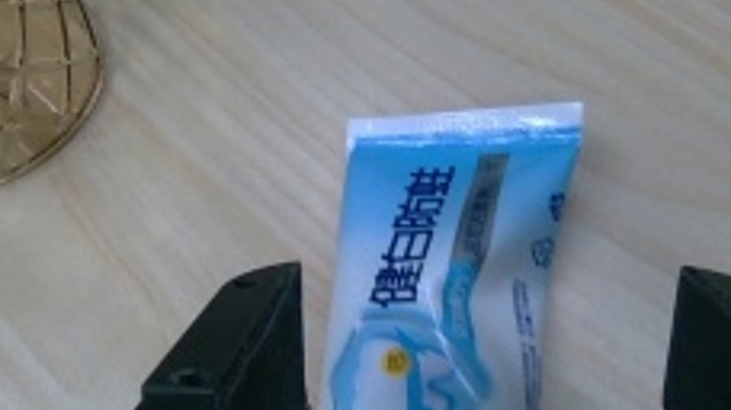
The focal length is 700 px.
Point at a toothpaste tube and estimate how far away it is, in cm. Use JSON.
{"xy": [447, 360], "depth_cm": 13.6}
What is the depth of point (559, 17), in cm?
19.6
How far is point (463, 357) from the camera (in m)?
0.137
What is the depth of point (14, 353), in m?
0.168
